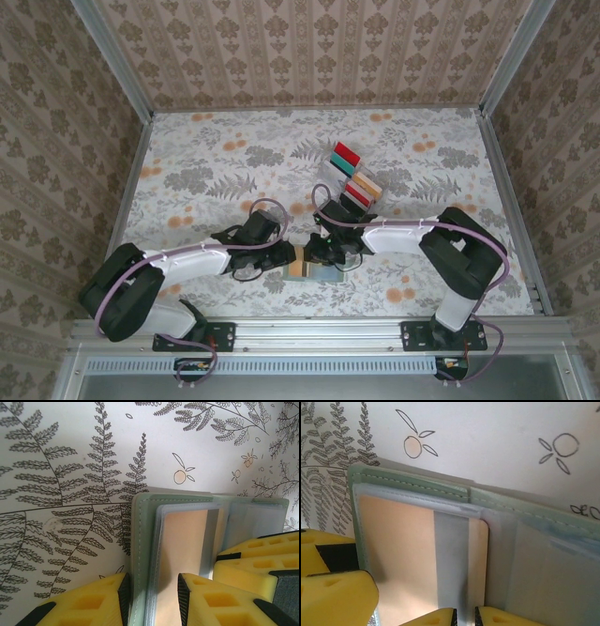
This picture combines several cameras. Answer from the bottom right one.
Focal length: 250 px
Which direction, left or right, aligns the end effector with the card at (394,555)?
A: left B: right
A
